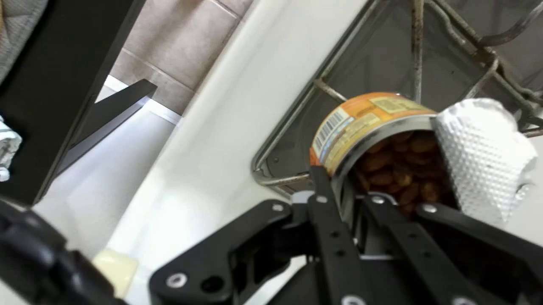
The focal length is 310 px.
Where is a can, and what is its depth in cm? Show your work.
Location: (378, 115)
Endpoints: (323, 166), (408, 99)
Apparent size = √((408 − 323)² + (166 − 99)²) = 108 px
Real size ≈ 5.9 cm
Depth = focal length × real size ÷ apparent size = 310 × 5.9 ÷ 108 = 16.9 cm
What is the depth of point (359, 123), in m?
0.160
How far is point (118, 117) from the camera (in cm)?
75.9
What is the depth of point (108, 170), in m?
0.657
